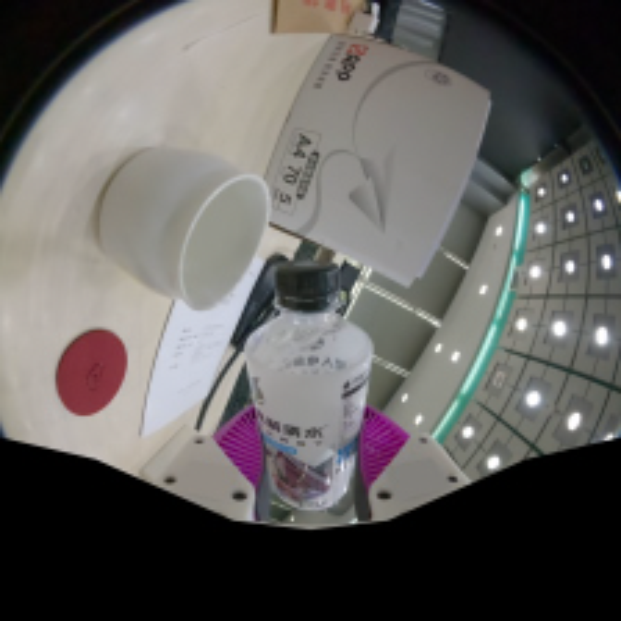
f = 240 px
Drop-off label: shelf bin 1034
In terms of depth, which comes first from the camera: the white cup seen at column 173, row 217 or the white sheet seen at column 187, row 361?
The white cup.
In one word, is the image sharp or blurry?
Blurry
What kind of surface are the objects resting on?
A pale tabletop
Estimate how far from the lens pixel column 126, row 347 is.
17.2 centimetres.
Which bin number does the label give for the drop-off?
The label gives bin number 1034.
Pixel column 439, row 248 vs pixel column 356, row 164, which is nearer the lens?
Pixel column 356, row 164.
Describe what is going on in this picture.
A gripper with purple ribbed fingers holds a clear plastic bottle with a black cap. Behind it on a pale table are a white cup, a red disc, a printed paper and a package marked A4. Rows of ceiling lights can be seen off to one side.
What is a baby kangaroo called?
A joey
